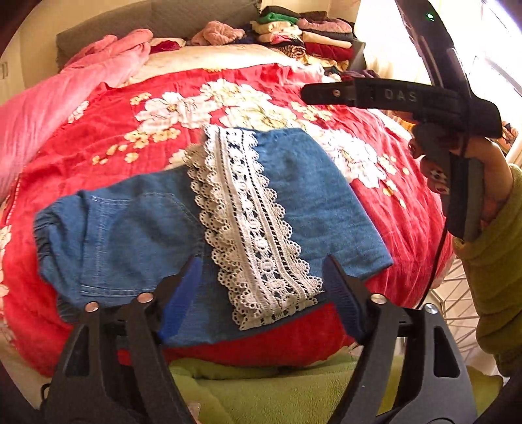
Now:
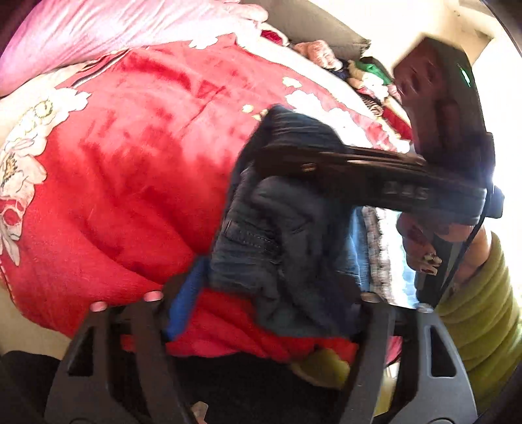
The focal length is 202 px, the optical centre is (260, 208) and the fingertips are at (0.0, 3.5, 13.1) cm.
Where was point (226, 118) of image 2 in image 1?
[77, 184]
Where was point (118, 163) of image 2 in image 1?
[28, 263]
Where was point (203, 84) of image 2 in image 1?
[65, 163]
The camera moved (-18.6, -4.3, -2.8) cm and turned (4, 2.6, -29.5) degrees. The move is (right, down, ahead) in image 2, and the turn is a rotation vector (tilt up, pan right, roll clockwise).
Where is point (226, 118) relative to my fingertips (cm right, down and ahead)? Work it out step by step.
Match in image 1: (77, 184)
Lens distortion: too large to triangulate
Depth by eye ~ 22.4 cm
Right of the camera ~ -4.1 cm
Down from the camera ~ -10.8 cm
Offset = (right, down, depth) - fingertips = (-4.1, -10.8, 22.4) - (0.0, 3.5, 13.1) = (-4.1, -14.3, 9.3) cm
Would the fingertips close on that exact spot? no
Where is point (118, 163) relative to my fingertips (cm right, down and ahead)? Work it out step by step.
Match in image 1: (28, 263)
Lens distortion: too large to triangulate
Depth by eye ~ 12.3 cm
Right of the camera ~ -10.8 cm
Down from the camera ~ -3.4 cm
Offset = (right, down, depth) - fingertips = (-10.8, -3.4, 12.3) - (0.0, 3.5, 13.1) = (-10.8, -6.9, -0.8) cm
Would the fingertips close on that exact spot? no
